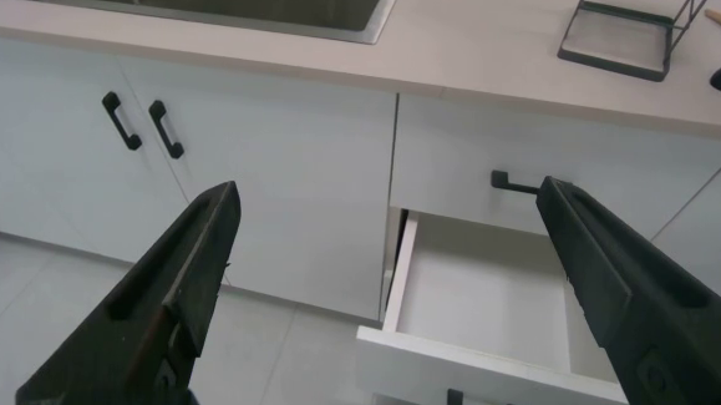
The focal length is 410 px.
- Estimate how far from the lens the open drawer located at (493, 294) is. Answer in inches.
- That's 26.8 in.
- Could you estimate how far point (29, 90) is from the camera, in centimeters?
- Point (29, 90) sits about 57.7 cm away.
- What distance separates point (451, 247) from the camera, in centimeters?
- Its depth is about 75.3 cm.
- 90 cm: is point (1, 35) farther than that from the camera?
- Nope
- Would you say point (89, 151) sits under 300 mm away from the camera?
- Nope
